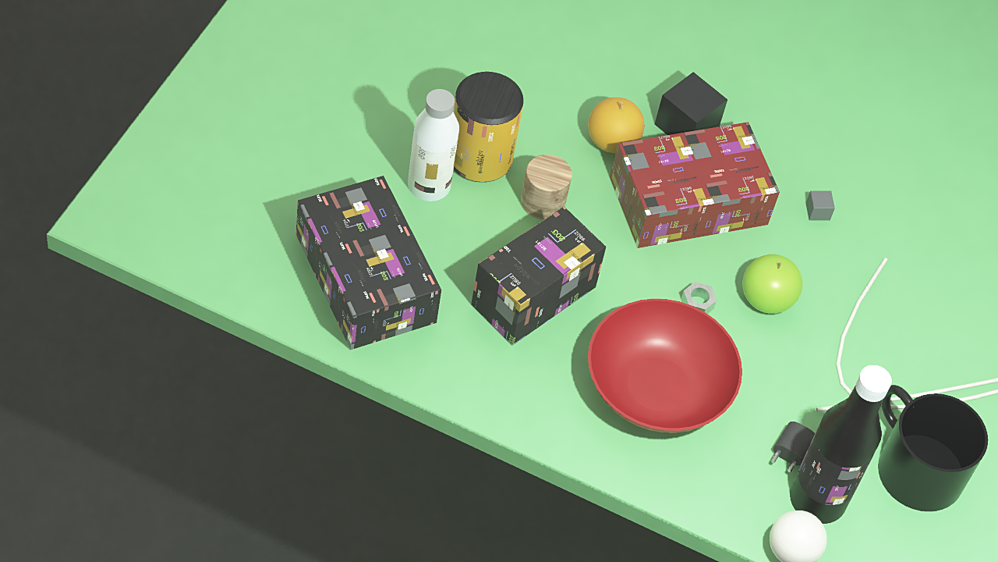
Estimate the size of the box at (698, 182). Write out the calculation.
Real size ≈ 17.0 cm
Endpoints: (617, 197), (770, 170)
Size in pixels = √((770 - 617)² + (197 - 170)²) = 155 px
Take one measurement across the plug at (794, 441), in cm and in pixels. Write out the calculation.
Real size ≈ 4.1 cm
Endpoints: (785, 460), (803, 425)
Size in pixels = √((803 - 785)² + (460 - 425)²) = 39 px
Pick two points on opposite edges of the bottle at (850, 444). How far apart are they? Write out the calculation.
Real size ≈ 5.8 cm
Endpoints: (818, 428), (872, 455)
Size in pixels = √((872 - 818)² + (455 - 428)²) = 60 px
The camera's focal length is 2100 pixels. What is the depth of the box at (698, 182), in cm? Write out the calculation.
Depth = focal length · real size / size in pixels = 2100 · 17.0 / 155 = 230.3 cm
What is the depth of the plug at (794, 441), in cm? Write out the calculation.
Depth = focal length · real size / size in pixels = 2100 · 4.1 / 39 = 220.8 cm
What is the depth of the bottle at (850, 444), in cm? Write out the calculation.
Depth = focal length · real size / size in pixels = 2100 · 5.8 / 60 = 203.0 cm
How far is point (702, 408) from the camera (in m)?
2.188
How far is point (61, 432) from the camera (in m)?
2.835
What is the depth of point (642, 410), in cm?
218.7
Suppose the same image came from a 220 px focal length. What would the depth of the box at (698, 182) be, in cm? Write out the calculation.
Depth = focal length · real size / size in pixels = 220 · 17.0 / 155 = 24.1 cm
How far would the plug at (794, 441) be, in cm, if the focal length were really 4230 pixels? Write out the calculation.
Depth = focal length · real size / size in pixels = 4230 · 4.1 / 39 = 444.7 cm
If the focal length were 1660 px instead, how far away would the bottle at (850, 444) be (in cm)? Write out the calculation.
Depth = focal length · real size / size in pixels = 1660 · 5.8 / 60 = 160.5 cm
